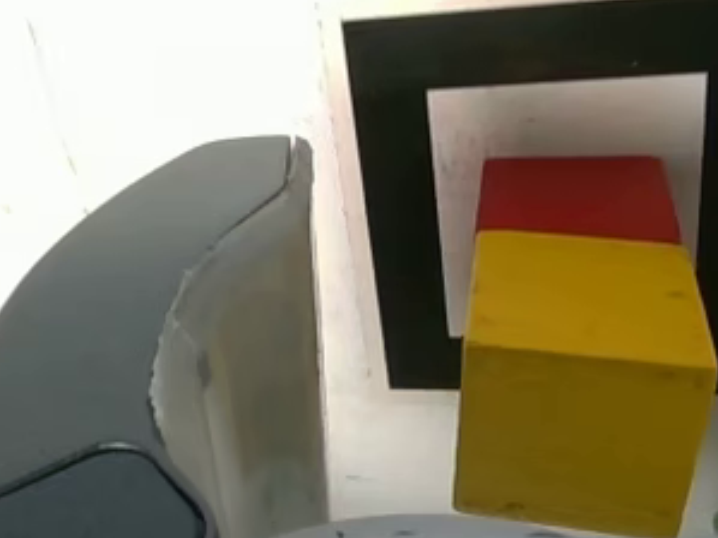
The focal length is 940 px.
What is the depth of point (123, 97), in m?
0.24
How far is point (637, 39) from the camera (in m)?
0.20
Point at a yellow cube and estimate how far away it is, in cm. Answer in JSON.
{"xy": [587, 351], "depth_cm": 15.3}
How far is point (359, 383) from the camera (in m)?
0.27
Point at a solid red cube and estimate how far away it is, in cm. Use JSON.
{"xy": [613, 198], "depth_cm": 19.9}
